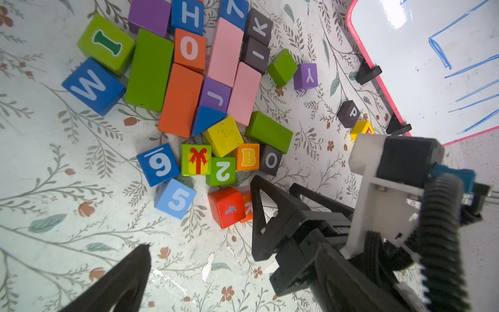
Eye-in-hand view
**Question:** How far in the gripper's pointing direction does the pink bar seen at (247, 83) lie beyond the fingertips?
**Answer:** Roughly 0.145 meters.

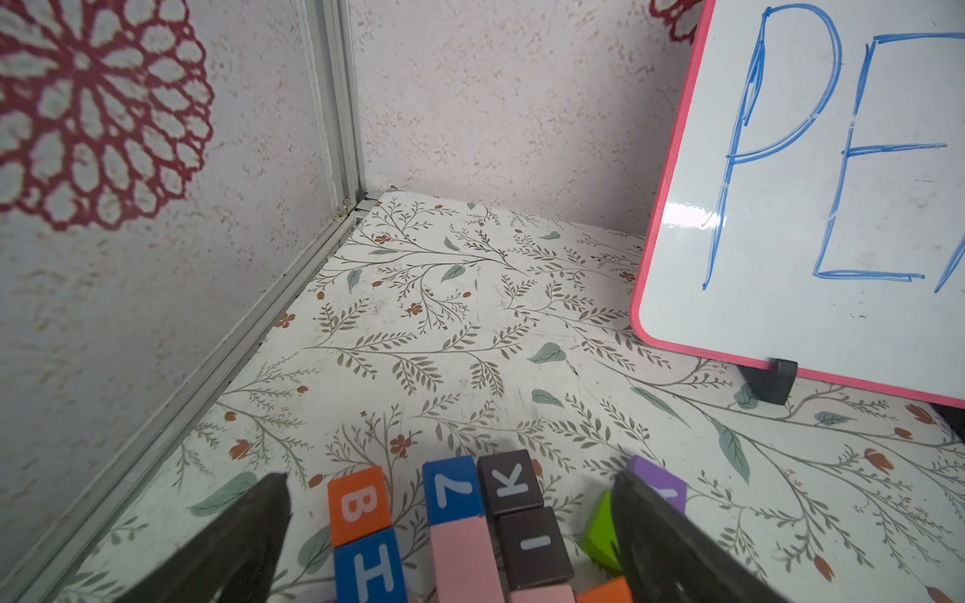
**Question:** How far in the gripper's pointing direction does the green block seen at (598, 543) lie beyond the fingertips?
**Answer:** Roughly 0.037 meters.

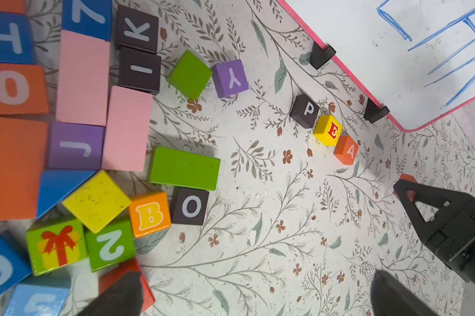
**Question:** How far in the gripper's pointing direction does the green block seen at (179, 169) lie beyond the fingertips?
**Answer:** Roughly 0.119 meters.

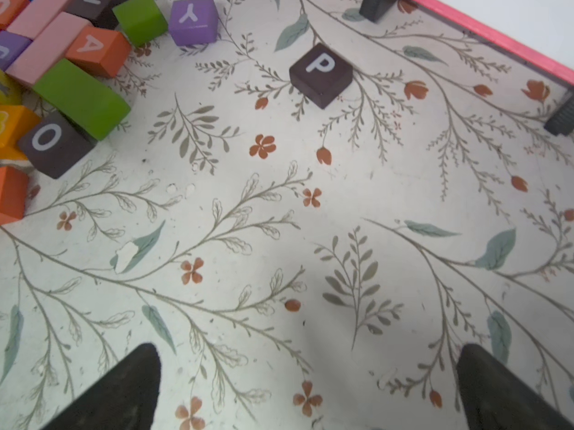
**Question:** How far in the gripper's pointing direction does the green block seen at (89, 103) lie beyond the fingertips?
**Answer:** Roughly 0.138 meters.

